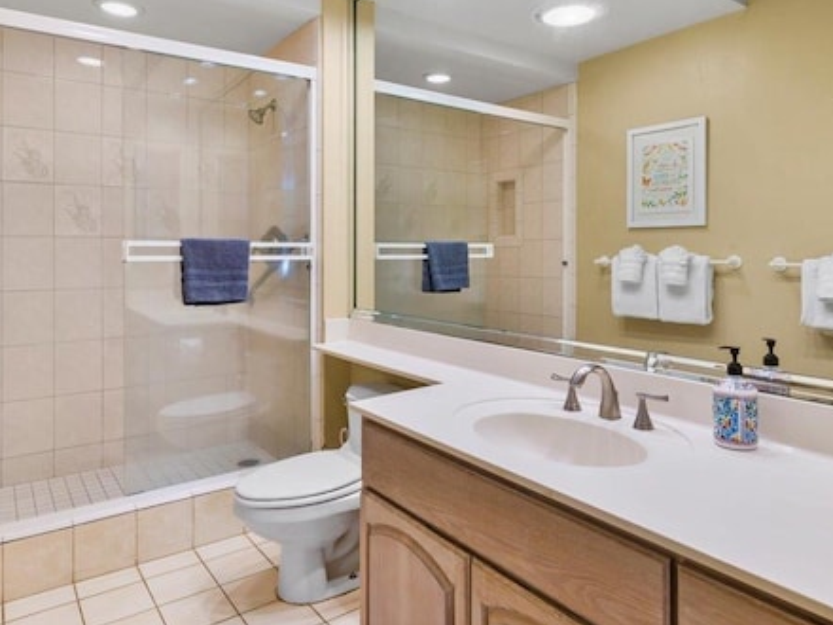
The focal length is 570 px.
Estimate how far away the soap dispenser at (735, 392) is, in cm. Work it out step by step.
Edges: (735, 346), (735, 450)
Physical size ≈ 21.7 cm
Size in pixels = 450 - 346 = 104 px
Depth = focal length × physical size / size in pixels = 570 × 21.7 / 104 = 118.9 cm
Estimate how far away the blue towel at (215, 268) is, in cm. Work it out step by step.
Edges: (180, 271), (249, 271)
Physical size ≈ 28.9 cm
Size in pixels = 249 - 180 = 69 px
Depth = focal length × physical size / size in pixels = 570 × 28.9 / 69 = 238.7 cm
